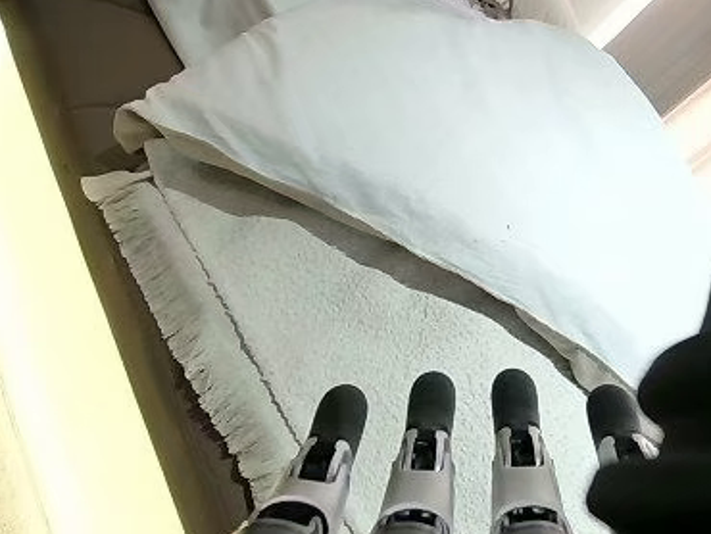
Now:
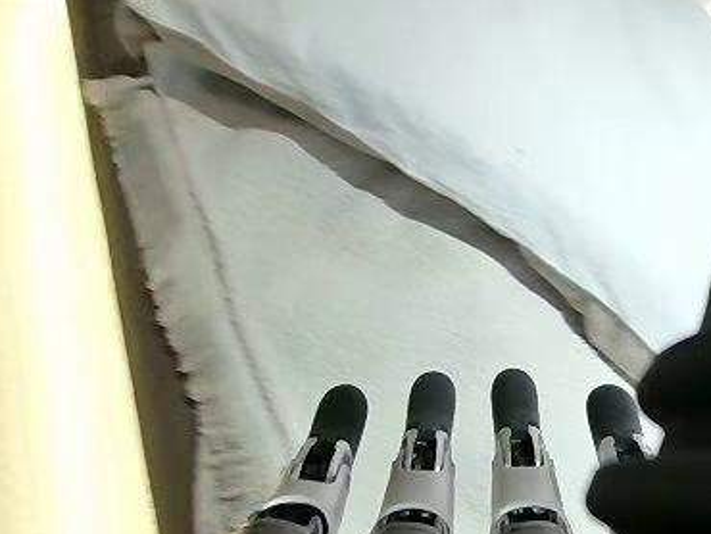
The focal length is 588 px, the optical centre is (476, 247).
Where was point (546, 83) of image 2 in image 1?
[512, 155]
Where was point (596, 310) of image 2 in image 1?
[583, 357]
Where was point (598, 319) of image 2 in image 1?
[585, 365]
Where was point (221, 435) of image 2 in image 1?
hidden
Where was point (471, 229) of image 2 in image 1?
[472, 296]
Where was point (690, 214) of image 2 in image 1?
[636, 259]
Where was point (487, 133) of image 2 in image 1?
[477, 211]
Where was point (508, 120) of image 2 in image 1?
[490, 196]
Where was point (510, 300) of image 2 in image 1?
[512, 356]
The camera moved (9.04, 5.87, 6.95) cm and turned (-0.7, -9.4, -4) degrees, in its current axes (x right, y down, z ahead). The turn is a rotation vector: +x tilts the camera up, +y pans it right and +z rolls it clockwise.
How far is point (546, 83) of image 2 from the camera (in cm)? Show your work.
In image 1: (512, 155)
Lens distortion: small
Corrected for the turn = (512, 155) rotated by (0.7, 9.4, 4) degrees = (618, 151)
Parallax in x = 618 − 546 = 72 px
Pixels from centre = 618 − 476 = 142 px
Depth = (focal length × move right − pixels from centre × move ahead) ÷ parallax = (588 × 9.04 − 142 × 6.95) ÷ 72 = (5315.52 − 986.9) ÷ 72 = 4328.62 ÷ 72 = 60.1 cm
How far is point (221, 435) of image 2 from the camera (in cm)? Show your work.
In image 1: hidden, so can't triangulate
Depth by eye ≈ 42.7 cm
